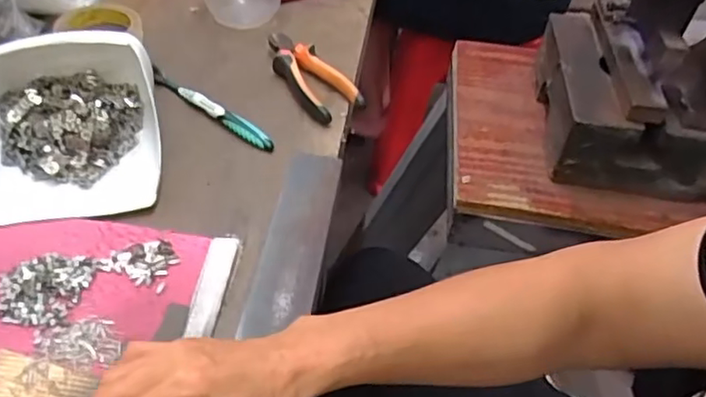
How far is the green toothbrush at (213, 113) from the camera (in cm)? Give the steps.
Edge pixels: (152, 70), (274, 149)
Physical span across the line of sight ~ 14.8 cm
Span in pixels = sqrt((274 - 152)**2 + (149 - 70)**2) = 145 px
Focal length ~ 620 px
Distance = focal length * physical span / span in pixels = 620 * 14.8 / 145 = 63.3 cm
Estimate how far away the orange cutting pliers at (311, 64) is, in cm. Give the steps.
Edge pixels: (278, 32), (353, 107)
Physical span across the line of sight ~ 11.5 cm
Span in pixels = sqrt((353 - 278)**2 + (107 - 32)**2) = 106 px
Distance = focal length * physical span / span in pixels = 620 * 11.5 / 106 = 67.3 cm
